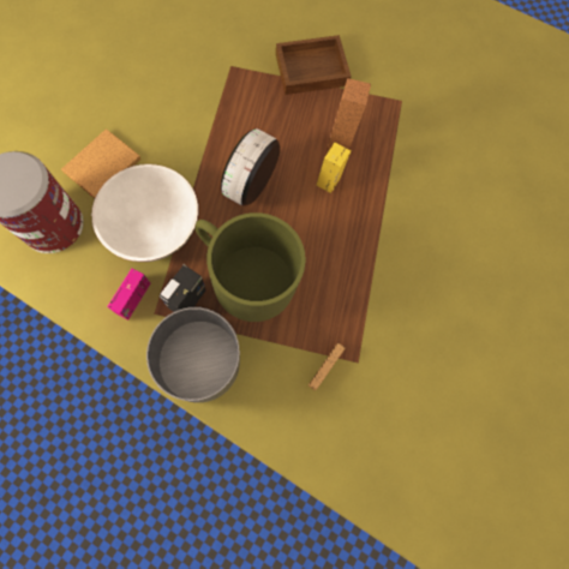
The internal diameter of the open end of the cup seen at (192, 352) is 8.8 centimetres.
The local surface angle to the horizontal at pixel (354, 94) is 1°.
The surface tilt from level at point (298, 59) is 0°.
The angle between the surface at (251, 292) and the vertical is 90°.
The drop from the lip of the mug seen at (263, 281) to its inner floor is 8.3 centimetres.
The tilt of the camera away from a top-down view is 17°.
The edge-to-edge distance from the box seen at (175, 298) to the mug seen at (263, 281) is 0.8 centimetres.
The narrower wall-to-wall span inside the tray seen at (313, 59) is 5.9 centimetres.
